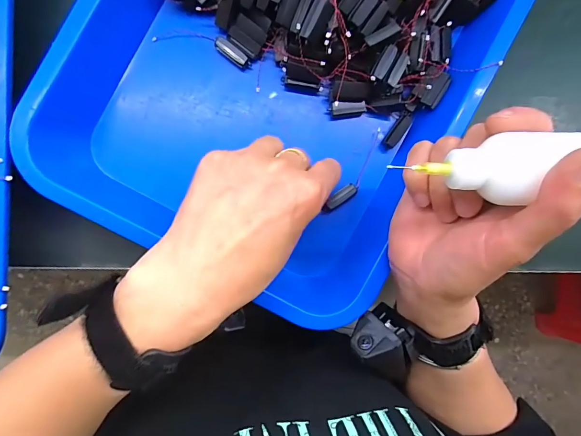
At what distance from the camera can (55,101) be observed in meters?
0.254

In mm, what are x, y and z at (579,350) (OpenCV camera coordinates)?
(832, 383, 1030)

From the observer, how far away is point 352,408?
25.4 cm

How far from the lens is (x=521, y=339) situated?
1071mm

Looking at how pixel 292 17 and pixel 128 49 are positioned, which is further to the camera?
pixel 128 49

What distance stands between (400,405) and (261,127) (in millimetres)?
233

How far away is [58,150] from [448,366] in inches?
12.47

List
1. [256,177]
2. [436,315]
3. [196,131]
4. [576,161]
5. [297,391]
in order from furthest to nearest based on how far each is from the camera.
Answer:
[196,131] > [297,391] > [436,315] > [256,177] > [576,161]

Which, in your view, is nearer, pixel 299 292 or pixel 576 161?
pixel 576 161

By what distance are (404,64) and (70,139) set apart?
0.813 feet

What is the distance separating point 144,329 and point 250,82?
0.654 ft

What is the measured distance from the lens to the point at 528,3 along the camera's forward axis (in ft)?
0.855

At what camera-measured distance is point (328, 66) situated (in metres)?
0.280

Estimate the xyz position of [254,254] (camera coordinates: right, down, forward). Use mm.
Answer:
(-19, 20, 202)

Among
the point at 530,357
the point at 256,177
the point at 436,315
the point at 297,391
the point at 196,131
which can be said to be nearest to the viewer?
the point at 256,177

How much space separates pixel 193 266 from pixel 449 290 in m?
0.147

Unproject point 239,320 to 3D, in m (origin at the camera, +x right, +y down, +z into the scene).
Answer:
(-0.035, 0.072, 0.260)

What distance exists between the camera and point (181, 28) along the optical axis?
29.1 cm

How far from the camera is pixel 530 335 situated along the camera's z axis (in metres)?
1.058

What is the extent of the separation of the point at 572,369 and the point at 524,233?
1207 millimetres

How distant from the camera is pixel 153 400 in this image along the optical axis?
0.272 meters

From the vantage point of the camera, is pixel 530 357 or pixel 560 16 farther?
pixel 530 357

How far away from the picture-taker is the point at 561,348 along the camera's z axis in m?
1.032
